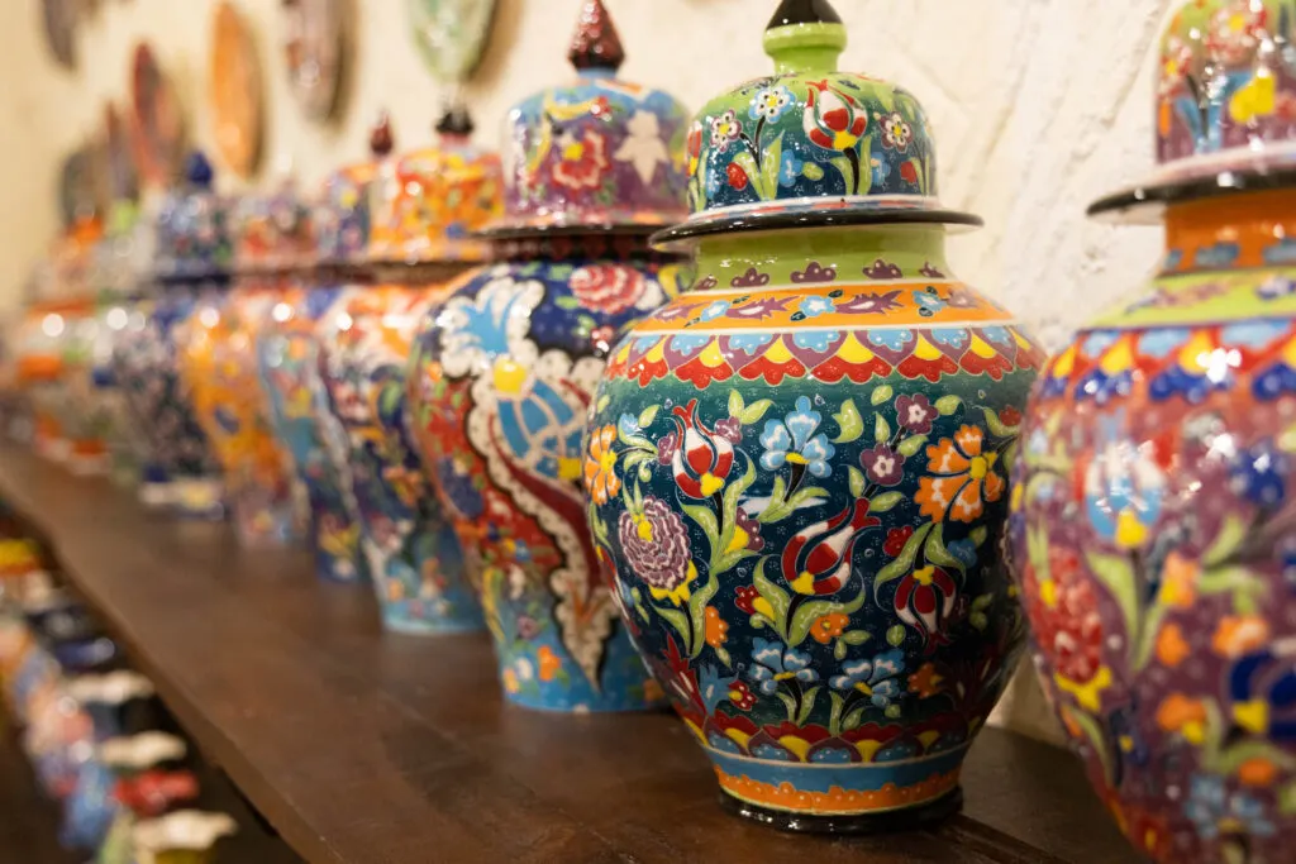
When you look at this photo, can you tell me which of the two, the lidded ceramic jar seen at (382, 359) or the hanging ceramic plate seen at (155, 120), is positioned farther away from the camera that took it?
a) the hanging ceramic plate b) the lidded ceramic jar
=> a
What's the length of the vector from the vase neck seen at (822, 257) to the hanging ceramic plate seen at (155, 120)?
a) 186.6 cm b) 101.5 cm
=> a
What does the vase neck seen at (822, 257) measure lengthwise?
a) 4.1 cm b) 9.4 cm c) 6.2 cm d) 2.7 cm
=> b
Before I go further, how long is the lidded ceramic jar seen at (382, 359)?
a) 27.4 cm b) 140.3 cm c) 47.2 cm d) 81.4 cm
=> a
